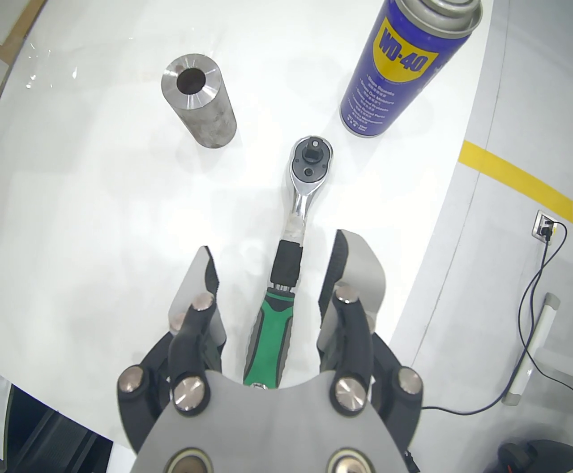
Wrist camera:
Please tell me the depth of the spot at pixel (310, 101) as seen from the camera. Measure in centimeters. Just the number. 17.9
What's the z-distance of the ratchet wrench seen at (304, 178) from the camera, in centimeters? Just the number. 15.8
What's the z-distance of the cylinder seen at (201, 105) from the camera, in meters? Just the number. 0.128
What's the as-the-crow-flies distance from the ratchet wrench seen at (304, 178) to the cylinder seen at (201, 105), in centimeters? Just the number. 8.2
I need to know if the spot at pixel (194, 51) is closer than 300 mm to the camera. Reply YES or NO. YES
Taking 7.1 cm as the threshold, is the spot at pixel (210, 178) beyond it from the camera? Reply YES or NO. YES
